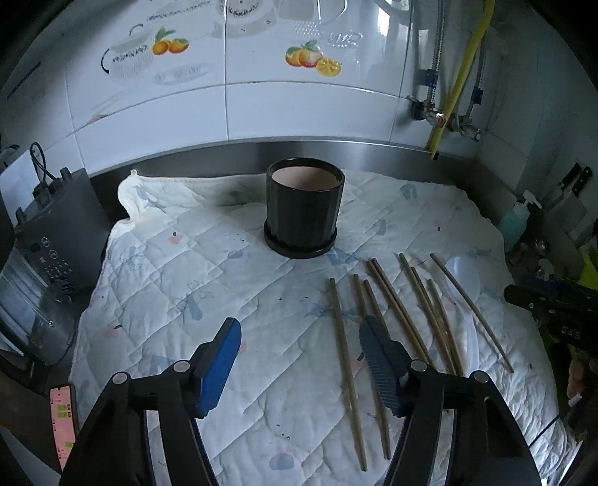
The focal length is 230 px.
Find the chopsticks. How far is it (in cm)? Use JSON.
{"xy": [345, 358], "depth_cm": 23.1}
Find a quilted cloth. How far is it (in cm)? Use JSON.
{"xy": [168, 284], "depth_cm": 28.0}
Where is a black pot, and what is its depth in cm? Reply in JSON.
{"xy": [304, 211], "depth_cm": 27.6}
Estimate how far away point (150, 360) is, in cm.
20.6
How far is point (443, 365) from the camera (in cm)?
22.1
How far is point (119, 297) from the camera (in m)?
0.255
